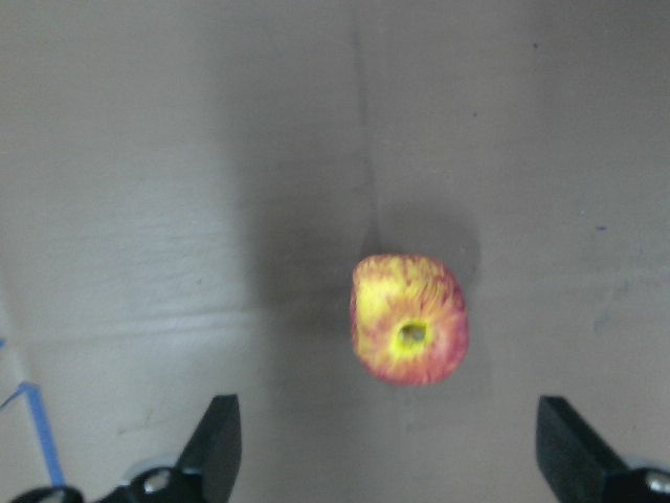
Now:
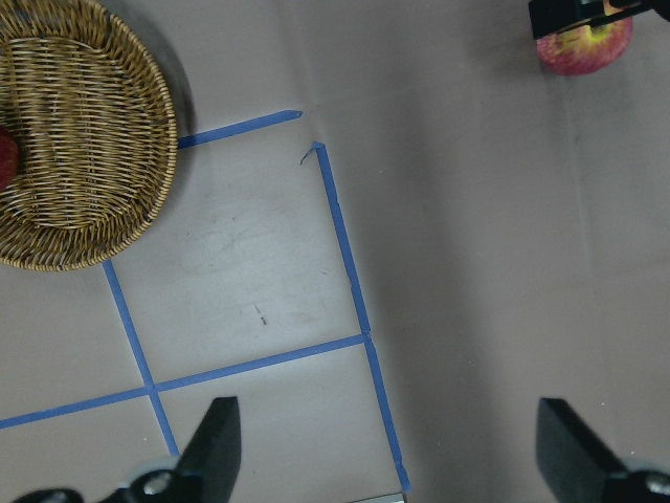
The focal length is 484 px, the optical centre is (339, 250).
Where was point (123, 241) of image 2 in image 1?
out of view
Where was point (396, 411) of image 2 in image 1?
out of view
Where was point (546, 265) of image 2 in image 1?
out of view
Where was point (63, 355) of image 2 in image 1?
out of view
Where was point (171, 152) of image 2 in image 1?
out of view
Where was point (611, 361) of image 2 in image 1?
out of view
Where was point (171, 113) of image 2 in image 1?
out of view
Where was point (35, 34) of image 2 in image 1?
out of view
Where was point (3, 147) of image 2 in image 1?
out of view
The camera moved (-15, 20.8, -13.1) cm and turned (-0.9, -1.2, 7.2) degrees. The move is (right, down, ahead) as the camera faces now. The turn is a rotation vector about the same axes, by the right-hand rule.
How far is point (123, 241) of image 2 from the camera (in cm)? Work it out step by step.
Same point in image 1: out of view, so can't triangulate
Depth by eye ≈ 44.4 cm
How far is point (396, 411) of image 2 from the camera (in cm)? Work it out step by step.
Same point in image 1: out of view, so can't triangulate
Depth by eye ≈ 51.7 cm
